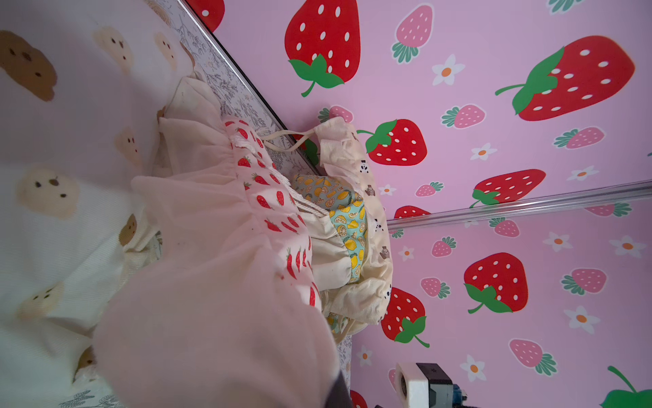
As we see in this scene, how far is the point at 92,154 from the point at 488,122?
0.741 metres

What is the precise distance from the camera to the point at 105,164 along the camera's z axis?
0.212 m

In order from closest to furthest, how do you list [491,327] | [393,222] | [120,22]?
[120,22] → [491,327] → [393,222]

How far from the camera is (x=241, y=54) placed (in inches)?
20.88

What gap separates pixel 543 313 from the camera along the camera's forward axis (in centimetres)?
63.3

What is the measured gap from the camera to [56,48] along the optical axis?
0.597ft

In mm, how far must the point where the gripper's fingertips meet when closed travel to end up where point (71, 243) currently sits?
218

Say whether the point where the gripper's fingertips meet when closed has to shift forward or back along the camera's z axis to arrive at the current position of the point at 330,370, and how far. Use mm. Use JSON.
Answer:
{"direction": "back", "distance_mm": 25}

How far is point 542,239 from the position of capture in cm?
70.6

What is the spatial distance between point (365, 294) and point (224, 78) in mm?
501

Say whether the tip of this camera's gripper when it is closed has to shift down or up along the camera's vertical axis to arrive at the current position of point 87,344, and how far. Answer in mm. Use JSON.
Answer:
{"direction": "down", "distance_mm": 63}

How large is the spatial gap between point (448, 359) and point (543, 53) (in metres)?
0.756

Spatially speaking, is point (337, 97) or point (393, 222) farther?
point (393, 222)

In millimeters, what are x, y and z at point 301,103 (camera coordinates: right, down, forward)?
(-48, -268, 612)

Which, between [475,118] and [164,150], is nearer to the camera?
[164,150]

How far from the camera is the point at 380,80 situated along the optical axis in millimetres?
528

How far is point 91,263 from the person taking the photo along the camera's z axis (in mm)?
200

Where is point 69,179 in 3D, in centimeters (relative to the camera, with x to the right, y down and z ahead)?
(-20.0, -2.3, 18.2)

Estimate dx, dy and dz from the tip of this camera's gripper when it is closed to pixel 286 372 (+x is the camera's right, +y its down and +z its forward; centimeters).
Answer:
(-1.2, 0.7, -0.9)

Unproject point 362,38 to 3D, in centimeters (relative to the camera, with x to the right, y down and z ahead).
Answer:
(8.9, -33.1, 46.8)

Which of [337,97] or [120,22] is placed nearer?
[120,22]

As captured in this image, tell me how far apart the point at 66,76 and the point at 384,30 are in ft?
1.600

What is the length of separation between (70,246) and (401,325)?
865 millimetres

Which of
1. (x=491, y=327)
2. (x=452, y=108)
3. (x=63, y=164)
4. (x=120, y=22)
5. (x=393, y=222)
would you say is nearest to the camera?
(x=63, y=164)

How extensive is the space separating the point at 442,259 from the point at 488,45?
617 mm

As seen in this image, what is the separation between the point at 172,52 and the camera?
302mm

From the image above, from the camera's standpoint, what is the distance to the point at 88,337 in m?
0.212
